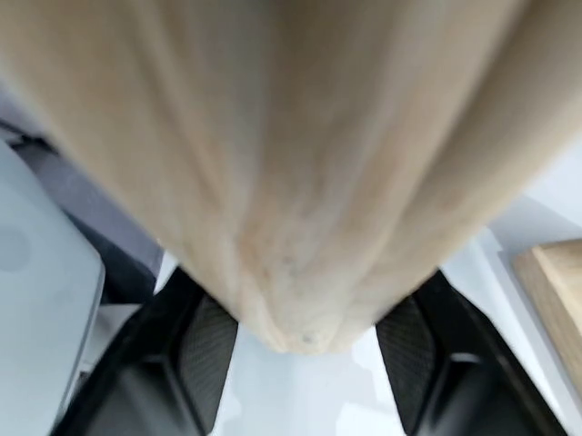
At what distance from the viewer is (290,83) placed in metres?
0.03

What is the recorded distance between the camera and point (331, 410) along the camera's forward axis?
0.15 metres

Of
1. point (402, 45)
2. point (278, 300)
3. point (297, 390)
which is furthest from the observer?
point (297, 390)

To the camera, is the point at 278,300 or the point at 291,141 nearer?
the point at 291,141

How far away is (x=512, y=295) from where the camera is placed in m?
0.16

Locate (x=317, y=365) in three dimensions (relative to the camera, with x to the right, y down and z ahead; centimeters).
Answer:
(1.4, 7.9, 16.3)

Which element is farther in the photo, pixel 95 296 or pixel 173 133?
pixel 95 296

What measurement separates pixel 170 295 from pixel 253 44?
0.05 m

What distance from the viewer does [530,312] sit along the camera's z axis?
6.12 inches

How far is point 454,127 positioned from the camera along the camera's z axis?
37 mm

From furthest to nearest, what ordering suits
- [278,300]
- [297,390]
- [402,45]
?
1. [297,390]
2. [278,300]
3. [402,45]

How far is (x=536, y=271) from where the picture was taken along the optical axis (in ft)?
0.49

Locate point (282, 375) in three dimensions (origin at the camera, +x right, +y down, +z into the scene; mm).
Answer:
(-7, 86, 164)

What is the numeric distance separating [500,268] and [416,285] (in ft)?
0.49

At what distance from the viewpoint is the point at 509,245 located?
7.02 inches

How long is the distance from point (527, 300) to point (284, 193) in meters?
0.18

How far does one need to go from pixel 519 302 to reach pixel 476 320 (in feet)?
0.46

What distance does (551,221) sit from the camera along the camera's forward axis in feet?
0.59

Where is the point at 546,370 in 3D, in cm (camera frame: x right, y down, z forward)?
(13.0, 7.2, 14.0)

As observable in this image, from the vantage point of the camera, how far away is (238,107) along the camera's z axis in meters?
0.04

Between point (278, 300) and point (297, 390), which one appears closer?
point (278, 300)

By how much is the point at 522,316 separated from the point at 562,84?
0.17 m
